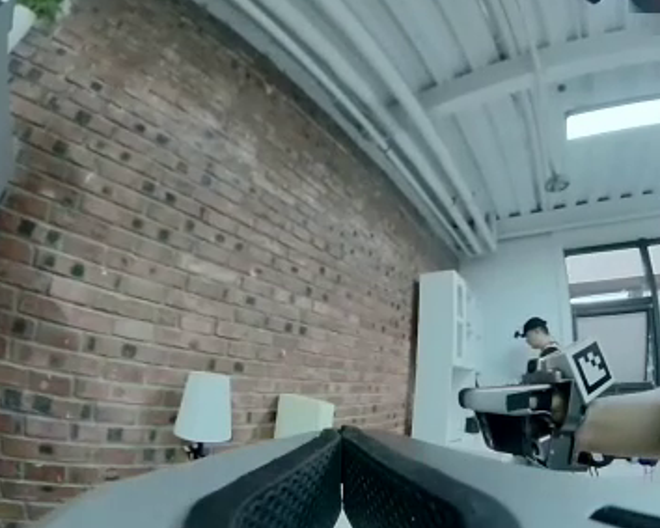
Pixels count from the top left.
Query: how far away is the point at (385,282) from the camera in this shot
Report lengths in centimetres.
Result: 170.5
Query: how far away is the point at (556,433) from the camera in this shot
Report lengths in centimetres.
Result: 24.3
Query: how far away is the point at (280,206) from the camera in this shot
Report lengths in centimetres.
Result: 115.6
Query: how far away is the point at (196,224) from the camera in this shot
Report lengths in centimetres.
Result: 86.7
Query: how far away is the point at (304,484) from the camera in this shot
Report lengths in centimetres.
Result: 7.7
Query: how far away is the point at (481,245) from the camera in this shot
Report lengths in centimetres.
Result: 265.9
